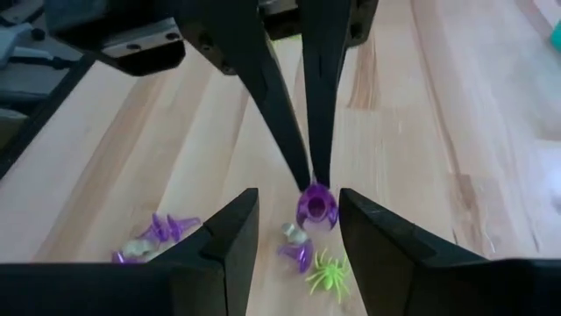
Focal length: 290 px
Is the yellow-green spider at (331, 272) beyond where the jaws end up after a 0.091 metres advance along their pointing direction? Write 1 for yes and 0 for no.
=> 0
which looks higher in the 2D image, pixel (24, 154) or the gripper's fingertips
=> pixel (24, 154)
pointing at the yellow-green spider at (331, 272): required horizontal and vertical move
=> 0.024 metres to the right / 0.083 metres down
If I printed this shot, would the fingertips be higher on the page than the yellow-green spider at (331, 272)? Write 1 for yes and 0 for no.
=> 1
